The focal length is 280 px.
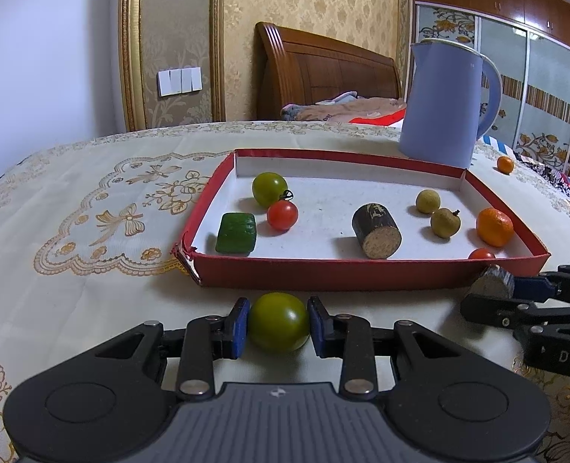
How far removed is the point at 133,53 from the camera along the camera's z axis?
640mm

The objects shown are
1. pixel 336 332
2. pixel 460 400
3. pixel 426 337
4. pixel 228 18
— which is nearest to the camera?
pixel 460 400

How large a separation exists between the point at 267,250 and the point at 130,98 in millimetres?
800

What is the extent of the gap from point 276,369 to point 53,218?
1.021 ft

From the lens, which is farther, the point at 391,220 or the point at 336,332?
the point at 391,220

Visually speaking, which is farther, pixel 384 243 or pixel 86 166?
pixel 86 166

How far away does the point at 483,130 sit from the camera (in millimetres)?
431

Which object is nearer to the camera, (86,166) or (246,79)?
(86,166)

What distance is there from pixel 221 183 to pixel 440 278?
0.217 m

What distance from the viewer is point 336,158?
0.327 m

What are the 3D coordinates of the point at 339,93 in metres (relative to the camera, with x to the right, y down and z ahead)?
(0.325, -0.823, 1.504)

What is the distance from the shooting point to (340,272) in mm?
172

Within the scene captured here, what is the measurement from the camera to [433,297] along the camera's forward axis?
0.183 meters

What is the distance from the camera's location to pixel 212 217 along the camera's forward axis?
9.39 inches

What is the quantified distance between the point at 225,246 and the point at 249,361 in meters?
0.090

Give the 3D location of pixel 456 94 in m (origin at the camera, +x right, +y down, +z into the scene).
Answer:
(0.292, -0.234, 0.368)

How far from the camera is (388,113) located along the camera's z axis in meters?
1.366

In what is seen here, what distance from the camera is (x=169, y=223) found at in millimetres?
250

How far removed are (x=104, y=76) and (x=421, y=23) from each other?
144.64 inches

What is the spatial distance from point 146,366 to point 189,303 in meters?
0.107

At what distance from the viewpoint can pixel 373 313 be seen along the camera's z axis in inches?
6.79

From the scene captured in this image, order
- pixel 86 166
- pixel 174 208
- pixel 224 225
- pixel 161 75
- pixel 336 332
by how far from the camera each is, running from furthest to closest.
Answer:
pixel 161 75
pixel 86 166
pixel 174 208
pixel 224 225
pixel 336 332

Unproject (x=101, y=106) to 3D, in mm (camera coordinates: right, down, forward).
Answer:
(-604, -421, 718)
